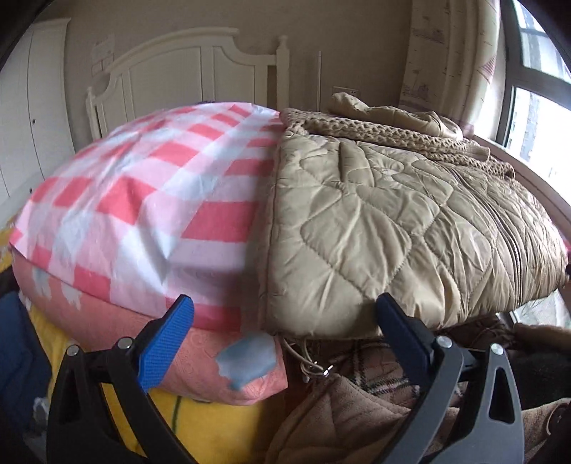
The depth at the surface at (x=354, y=218) is 5.4 inches.
In camera coordinates, the surface at (x=261, y=151) has a depth of 11.8 inches.
Between the surface at (x=273, y=89) and the surface at (x=323, y=151), the object deeper in the scene is the surface at (x=273, y=89).
Measured from the camera, the surface at (x=274, y=348) is 5.9 inches away.
